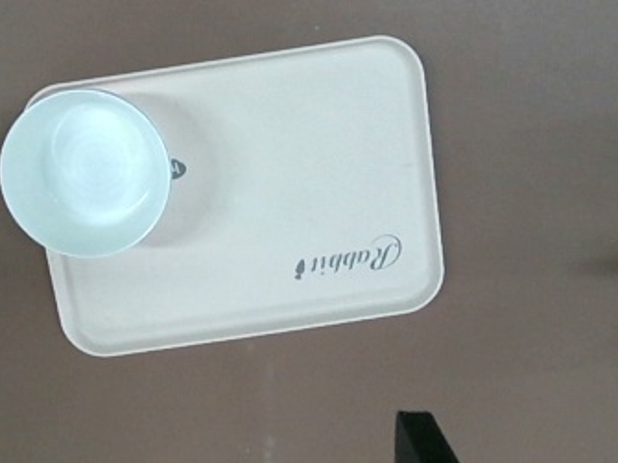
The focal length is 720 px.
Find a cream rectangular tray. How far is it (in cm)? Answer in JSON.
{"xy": [320, 187], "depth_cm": 55.8}
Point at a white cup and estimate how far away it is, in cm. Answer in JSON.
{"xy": [80, 172], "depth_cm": 53.9}
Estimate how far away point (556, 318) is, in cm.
58.2
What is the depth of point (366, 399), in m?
0.592
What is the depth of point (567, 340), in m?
0.585
